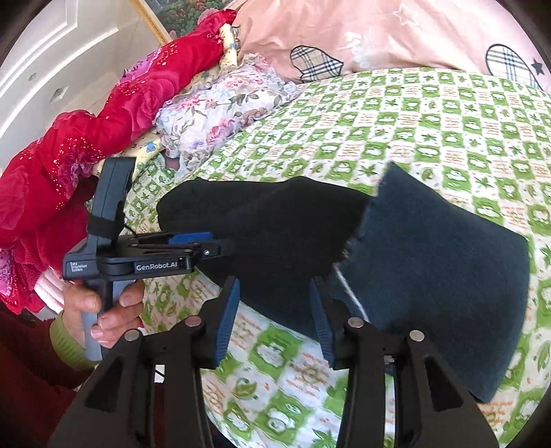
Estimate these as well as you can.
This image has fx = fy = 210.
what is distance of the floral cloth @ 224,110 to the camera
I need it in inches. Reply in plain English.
The floral cloth @ 224,110 appears at a camera distance of 21.1 inches.
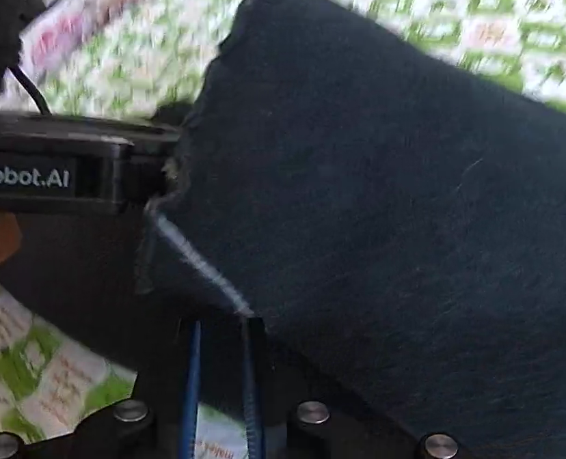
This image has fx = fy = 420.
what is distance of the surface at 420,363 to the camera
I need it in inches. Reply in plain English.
The surface at 420,363 appears at a camera distance of 4.4 inches.
